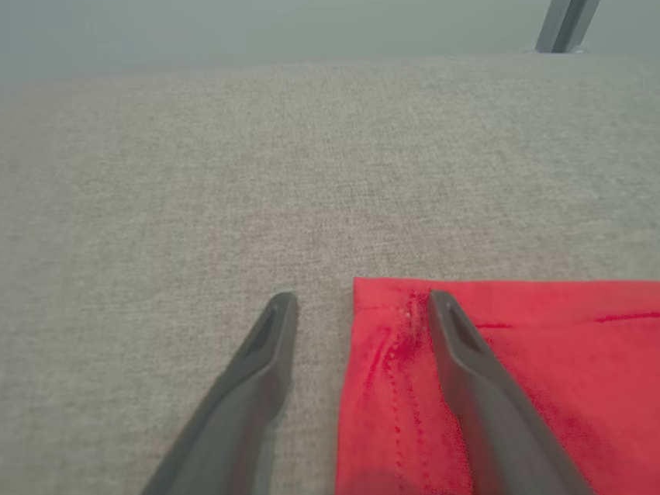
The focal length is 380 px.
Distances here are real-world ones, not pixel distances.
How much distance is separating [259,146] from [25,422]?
0.371 feet

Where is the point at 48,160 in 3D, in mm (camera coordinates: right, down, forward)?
(-115, -36, 165)

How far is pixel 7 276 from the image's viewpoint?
0.12 metres

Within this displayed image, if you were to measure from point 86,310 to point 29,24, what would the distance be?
0.44 meters

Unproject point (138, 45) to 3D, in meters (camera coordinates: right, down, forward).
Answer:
(-0.205, -0.216, 0.425)

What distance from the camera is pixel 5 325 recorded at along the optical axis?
0.369 feet

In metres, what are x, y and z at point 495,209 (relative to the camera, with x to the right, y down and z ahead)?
(0.056, -0.013, 0.125)

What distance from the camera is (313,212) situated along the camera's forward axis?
130mm

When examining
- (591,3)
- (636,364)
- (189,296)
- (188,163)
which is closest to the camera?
(636,364)

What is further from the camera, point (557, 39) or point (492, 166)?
point (557, 39)

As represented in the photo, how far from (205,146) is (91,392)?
100 millimetres

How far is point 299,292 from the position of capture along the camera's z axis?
110 mm

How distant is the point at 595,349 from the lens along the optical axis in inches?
3.50

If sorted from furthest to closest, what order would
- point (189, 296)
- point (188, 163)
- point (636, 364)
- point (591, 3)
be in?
point (591, 3) → point (188, 163) → point (189, 296) → point (636, 364)

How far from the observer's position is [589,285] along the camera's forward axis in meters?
0.10

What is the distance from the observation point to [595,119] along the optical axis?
0.512ft

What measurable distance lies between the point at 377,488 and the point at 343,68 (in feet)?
0.64

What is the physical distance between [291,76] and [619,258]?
0.557 ft

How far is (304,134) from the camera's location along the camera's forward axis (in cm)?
16.2

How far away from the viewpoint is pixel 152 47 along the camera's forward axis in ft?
1.40

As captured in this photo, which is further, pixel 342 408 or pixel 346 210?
pixel 346 210

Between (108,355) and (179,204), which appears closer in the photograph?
(108,355)

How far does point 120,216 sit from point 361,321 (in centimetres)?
9.2
